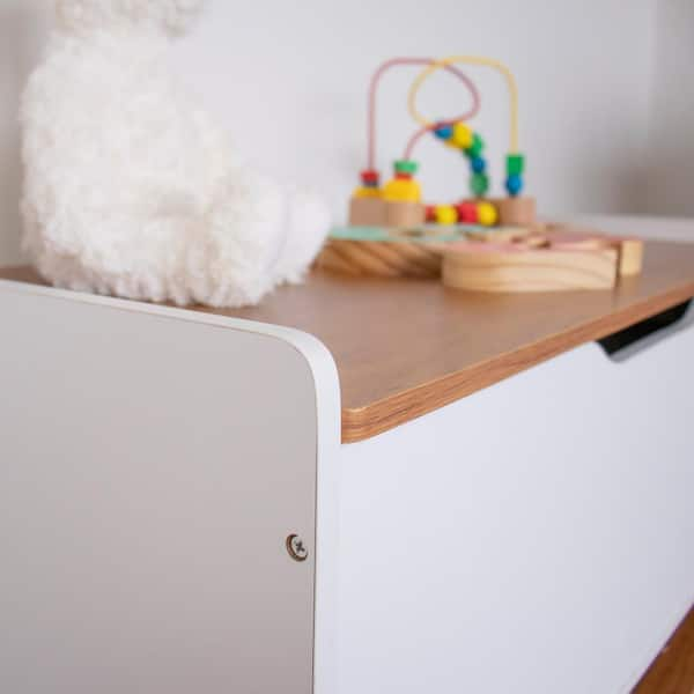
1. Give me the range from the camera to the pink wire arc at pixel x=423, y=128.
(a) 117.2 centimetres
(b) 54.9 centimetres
(a) 117.2 centimetres
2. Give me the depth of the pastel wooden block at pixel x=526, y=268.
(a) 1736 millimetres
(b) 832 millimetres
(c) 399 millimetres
(b) 832 millimetres
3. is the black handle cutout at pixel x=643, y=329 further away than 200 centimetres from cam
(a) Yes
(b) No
(b) No
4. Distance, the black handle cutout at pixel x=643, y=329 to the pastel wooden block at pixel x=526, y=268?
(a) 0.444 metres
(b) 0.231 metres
(b) 0.231 metres
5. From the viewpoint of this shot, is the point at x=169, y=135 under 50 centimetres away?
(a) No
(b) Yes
(a) No
